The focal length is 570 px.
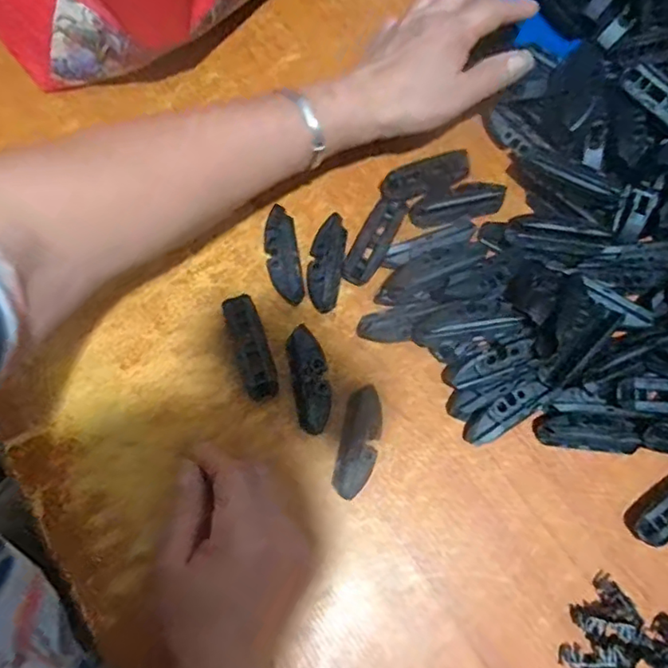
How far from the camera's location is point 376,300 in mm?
402

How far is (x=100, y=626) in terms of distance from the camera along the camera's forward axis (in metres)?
0.340

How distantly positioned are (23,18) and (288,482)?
380 millimetres

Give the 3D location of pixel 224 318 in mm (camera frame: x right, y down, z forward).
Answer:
(-76, -11, 390)

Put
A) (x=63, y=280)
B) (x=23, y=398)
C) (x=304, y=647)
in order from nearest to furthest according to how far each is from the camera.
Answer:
(x=63, y=280) → (x=304, y=647) → (x=23, y=398)

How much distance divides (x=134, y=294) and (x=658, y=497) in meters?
0.377

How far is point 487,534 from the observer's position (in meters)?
0.363

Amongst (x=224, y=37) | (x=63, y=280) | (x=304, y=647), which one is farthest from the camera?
(x=224, y=37)

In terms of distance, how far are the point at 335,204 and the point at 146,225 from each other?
0.166m

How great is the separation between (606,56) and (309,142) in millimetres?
243

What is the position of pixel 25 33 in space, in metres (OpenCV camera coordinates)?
(-0.223, -0.217, 0.410)

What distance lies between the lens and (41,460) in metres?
0.365

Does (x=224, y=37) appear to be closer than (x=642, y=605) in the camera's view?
No

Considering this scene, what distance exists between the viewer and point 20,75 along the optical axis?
1.436 feet

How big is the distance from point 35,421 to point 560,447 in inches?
13.77

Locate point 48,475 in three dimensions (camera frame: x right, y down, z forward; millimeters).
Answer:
(-183, 90, 362)

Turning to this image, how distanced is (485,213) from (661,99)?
139 millimetres

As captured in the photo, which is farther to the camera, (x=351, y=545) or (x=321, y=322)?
(x=321, y=322)

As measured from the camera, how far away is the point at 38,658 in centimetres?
29.3

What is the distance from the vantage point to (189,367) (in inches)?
15.20

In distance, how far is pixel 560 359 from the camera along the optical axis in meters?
0.368

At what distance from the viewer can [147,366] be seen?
0.385 m

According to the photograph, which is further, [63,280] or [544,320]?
[544,320]
